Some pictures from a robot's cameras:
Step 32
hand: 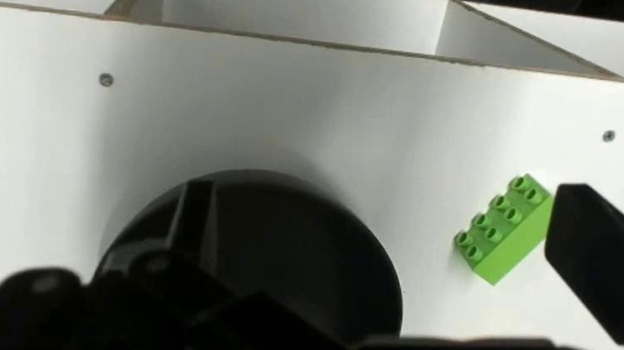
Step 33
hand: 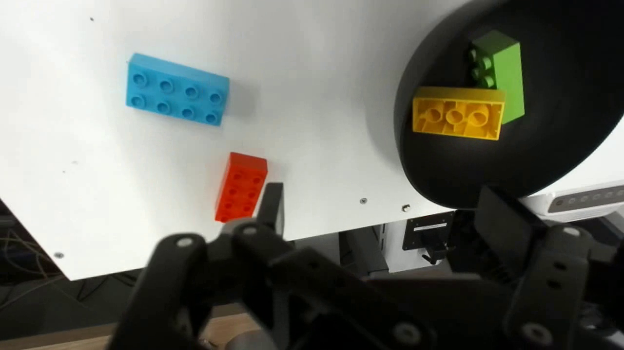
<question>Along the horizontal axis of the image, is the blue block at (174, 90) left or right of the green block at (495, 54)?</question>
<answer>Left.</answer>
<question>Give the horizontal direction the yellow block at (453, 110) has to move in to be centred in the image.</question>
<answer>Left.</answer>
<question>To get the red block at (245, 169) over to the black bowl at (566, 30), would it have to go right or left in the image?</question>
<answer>Right.</answer>
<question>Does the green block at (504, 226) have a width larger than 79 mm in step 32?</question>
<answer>No.</answer>
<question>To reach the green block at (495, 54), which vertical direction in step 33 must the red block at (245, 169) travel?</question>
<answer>Up.</answer>
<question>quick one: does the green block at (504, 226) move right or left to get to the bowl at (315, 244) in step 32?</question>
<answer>Left.</answer>
